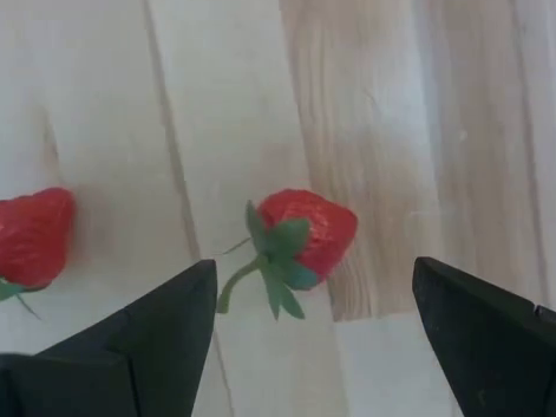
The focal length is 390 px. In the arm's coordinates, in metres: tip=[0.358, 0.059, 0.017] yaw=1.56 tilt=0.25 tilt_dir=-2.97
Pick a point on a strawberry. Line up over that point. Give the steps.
Strawberry: pixel (300, 239)
Going straight down, the gripper lands at: (316, 267)
Gap right in the picture ~ -0.005 m
Gap up in the picture ~ 0.009 m
Picture right, in the arm's axes = (cos(yaw), sin(yaw)) = (cos(1.56), sin(1.56)) = (0.011, 1.000)
Picture up, in the arm's axes = (-sin(yaw), cos(yaw)) = (-1.000, 0.011)
Move = gap right * picture right + gap up * picture up = -0.005 * (0.011, 1.000) + 0.009 * (-1.000, 0.011) = (-0.009, -0.005) m
Goal = tip + move = (0.358, 0.059) + (-0.009, -0.005) = (0.349, 0.054) m
Distance to move = sqrt((-0.009)**2 + (-0.005)**2) = 0.010 m
Lined up already (within 0.02 m)? 0.010 < 0.02, so yes
